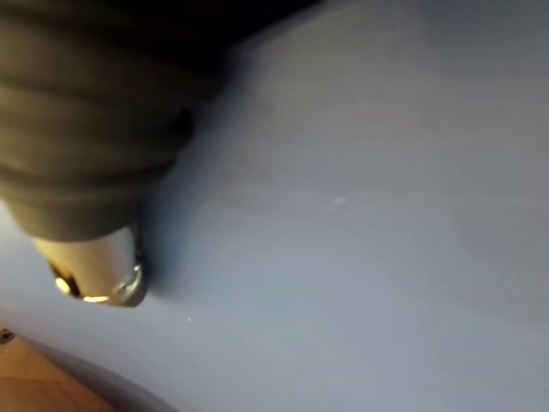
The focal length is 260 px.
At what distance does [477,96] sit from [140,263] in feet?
0.395

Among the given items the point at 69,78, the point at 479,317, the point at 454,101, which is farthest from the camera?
the point at 479,317

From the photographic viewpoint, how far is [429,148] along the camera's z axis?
0.076 meters

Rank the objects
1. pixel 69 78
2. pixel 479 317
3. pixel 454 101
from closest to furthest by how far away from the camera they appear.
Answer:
pixel 69 78 < pixel 454 101 < pixel 479 317

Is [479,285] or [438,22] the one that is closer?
[438,22]

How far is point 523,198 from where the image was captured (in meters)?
0.074

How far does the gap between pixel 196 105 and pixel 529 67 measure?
9.4 cm

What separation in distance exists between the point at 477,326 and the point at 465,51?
3.72 inches

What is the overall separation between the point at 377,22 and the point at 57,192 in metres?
0.090

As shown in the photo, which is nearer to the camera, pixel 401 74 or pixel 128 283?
pixel 401 74

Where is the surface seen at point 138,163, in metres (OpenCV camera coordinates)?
(-0.031, -0.013, 0.063)

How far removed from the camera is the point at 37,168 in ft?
0.178

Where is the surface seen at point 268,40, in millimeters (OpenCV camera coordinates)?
(0, -53, 79)

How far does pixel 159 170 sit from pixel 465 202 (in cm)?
9.1

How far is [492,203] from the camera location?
0.078m

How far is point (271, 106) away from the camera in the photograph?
85 millimetres

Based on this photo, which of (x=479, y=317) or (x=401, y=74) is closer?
(x=401, y=74)

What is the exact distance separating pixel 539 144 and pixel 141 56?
0.099m

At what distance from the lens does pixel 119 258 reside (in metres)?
0.089

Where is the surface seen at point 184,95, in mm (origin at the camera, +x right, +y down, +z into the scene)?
(-19, -28, 60)

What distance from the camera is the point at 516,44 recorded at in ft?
0.198

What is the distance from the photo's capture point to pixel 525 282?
0.084 meters

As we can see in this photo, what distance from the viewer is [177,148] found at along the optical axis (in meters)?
0.068
